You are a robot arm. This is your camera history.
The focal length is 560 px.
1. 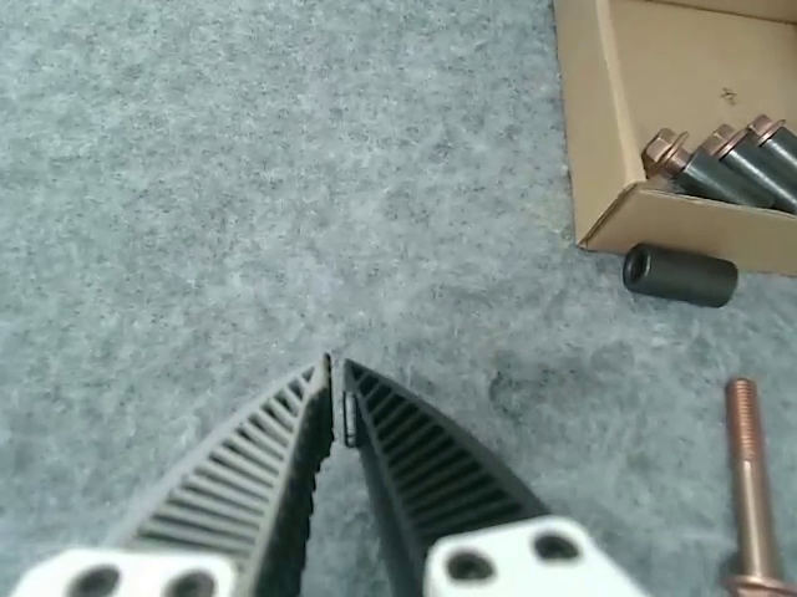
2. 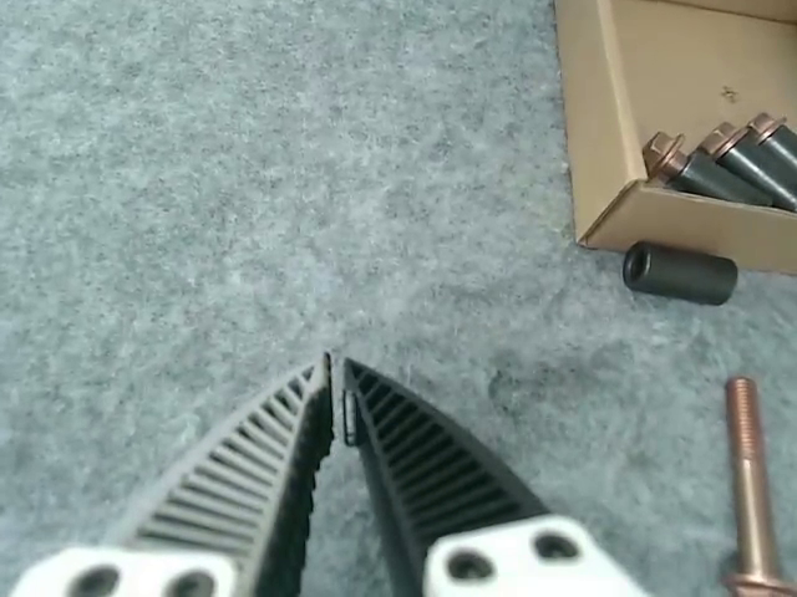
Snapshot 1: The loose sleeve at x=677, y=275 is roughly 1.7 cm across.
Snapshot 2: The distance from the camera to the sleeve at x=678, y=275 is 19.1 cm.
